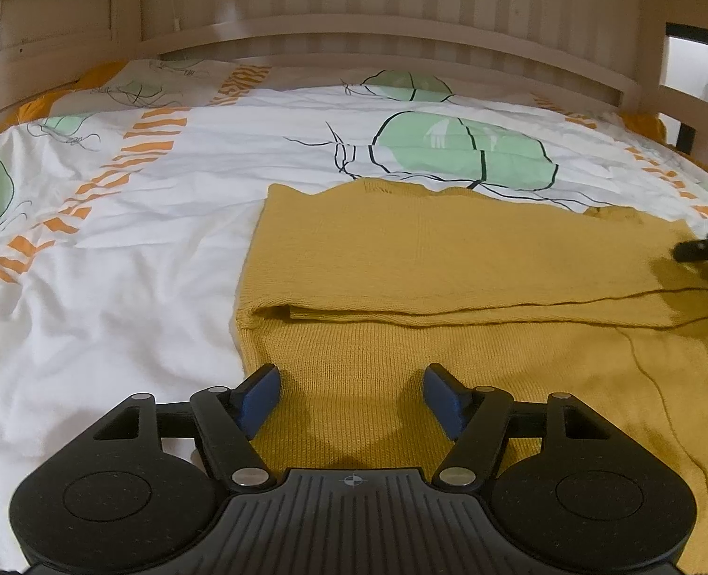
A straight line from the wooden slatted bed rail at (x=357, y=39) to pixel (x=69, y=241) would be 42.4 in long.
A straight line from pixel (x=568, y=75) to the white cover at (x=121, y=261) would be 55.1 in long.
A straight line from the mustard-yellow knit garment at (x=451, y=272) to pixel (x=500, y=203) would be 4.3 in long.
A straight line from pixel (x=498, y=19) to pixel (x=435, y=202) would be 43.7 in long.
